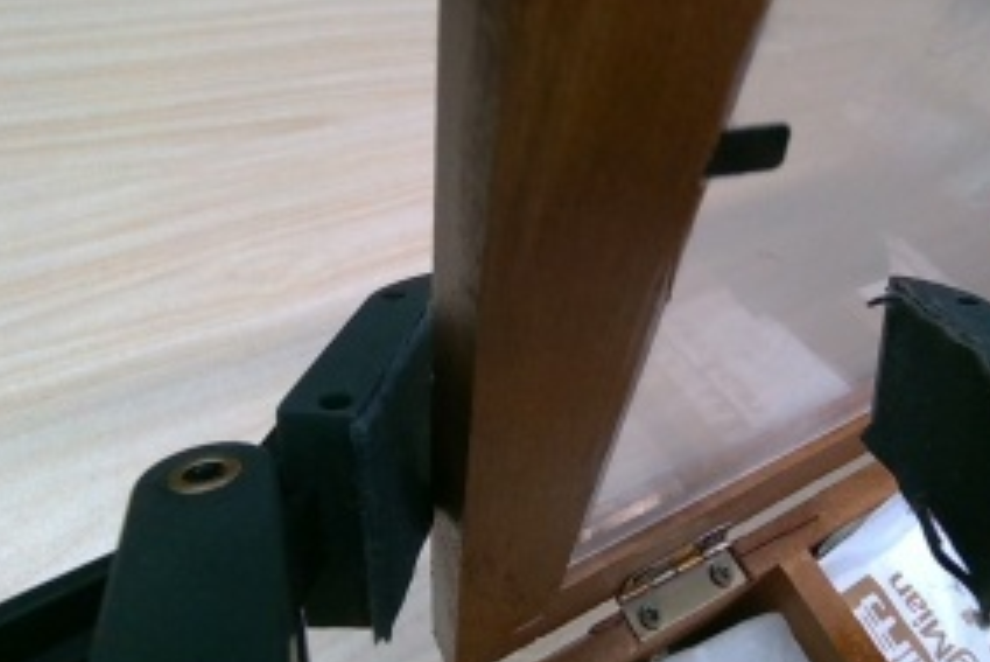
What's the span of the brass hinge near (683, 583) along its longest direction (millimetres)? Approximately 22 mm.
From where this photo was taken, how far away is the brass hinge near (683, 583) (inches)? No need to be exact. It's roughly 5 in from the lens.
